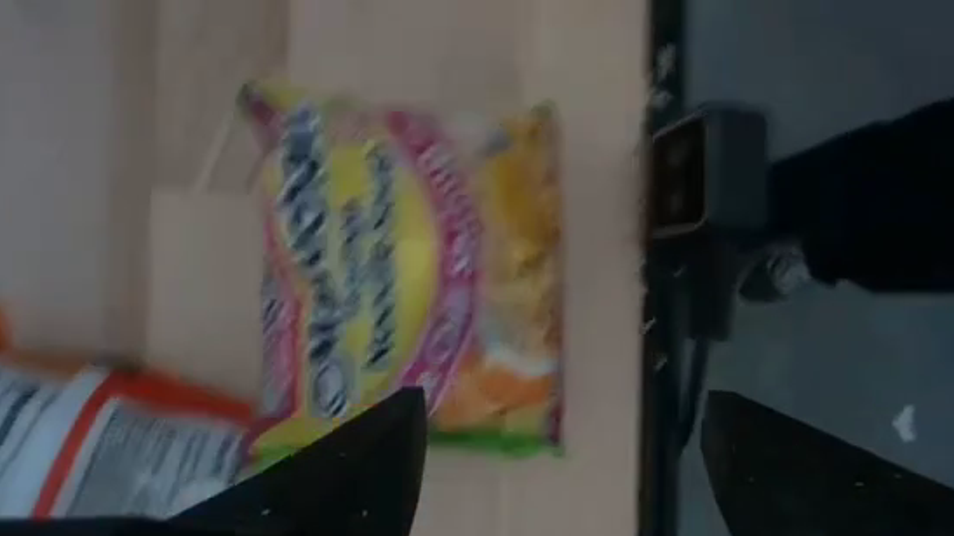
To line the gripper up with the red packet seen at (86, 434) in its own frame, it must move 0.036 m down.
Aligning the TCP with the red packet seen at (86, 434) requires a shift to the left.
